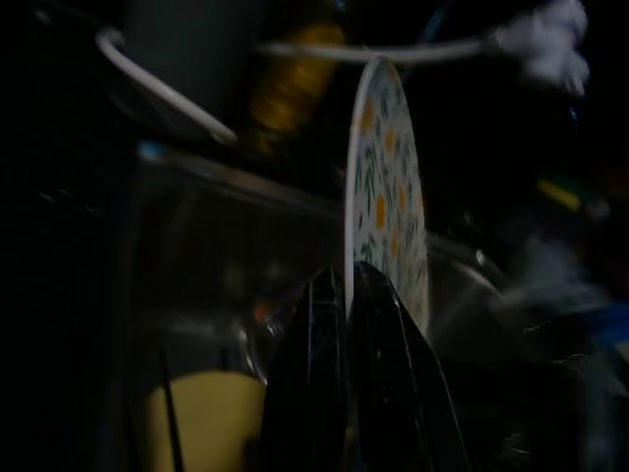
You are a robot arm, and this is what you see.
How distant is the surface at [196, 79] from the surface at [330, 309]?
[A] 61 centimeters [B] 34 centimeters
[B]

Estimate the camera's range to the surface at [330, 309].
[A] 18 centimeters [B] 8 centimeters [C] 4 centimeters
[B]

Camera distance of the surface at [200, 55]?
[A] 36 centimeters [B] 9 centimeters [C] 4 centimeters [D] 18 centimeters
[A]

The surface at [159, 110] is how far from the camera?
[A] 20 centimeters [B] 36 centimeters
[B]

